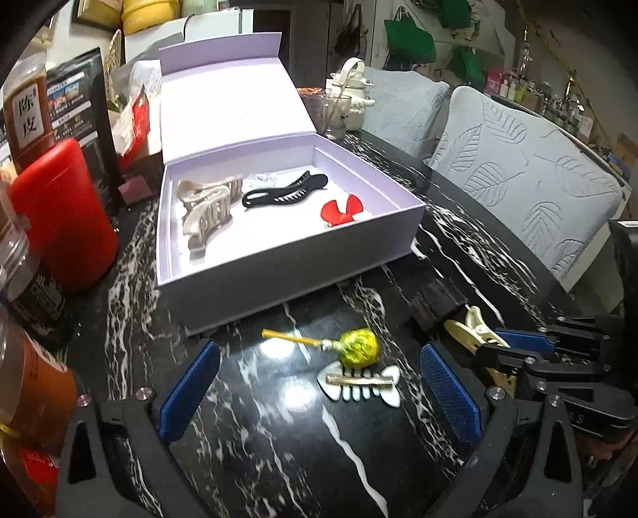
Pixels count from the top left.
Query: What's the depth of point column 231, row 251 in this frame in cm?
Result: 22.4
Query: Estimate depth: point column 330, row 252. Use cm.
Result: 17.9
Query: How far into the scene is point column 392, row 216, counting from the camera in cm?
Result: 18.6
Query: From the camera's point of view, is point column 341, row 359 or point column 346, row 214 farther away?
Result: point column 346, row 214
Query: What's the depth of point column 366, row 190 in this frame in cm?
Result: 27.1
